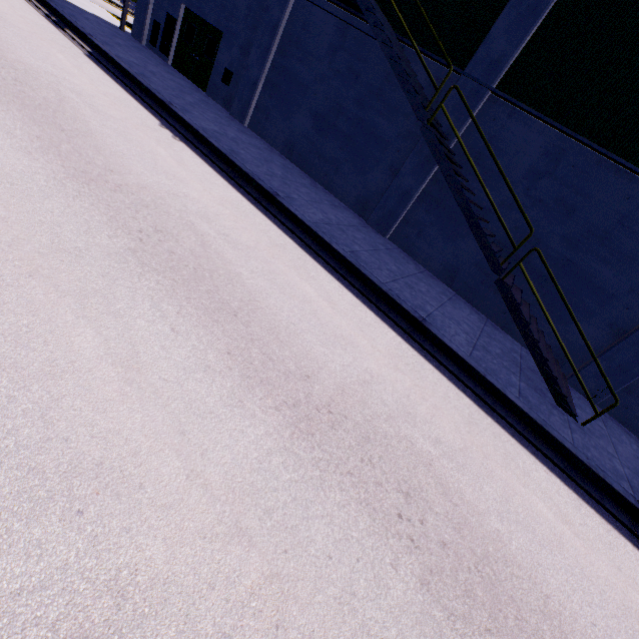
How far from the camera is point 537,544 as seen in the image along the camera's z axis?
13.4ft

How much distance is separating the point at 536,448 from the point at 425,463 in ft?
10.8

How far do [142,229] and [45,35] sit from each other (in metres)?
10.2

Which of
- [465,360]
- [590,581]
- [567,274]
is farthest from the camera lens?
[567,274]

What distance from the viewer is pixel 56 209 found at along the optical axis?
13.5 ft

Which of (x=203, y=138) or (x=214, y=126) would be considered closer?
(x=203, y=138)

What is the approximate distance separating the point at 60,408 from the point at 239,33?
16179 mm

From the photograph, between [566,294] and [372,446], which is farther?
[566,294]

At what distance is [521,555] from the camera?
379 cm

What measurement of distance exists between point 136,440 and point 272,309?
2.72 meters

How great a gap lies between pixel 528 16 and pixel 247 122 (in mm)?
10002

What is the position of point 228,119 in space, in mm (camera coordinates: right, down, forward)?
(-3649, -8044, 12896)

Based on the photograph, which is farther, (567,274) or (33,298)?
(567,274)

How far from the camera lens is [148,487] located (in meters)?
2.38

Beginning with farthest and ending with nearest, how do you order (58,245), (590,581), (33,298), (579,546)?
(579,546), (590,581), (58,245), (33,298)

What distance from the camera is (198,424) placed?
2953mm

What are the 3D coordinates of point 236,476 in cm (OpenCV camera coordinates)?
(-72, 136, 278)

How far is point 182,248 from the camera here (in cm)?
493

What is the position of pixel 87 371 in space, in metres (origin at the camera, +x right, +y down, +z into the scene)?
(-2.02, 0.45, 2.79)

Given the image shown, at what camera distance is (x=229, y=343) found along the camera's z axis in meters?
3.94

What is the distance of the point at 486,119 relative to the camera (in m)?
9.28

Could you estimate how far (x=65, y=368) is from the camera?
272cm

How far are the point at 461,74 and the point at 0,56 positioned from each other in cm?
1120
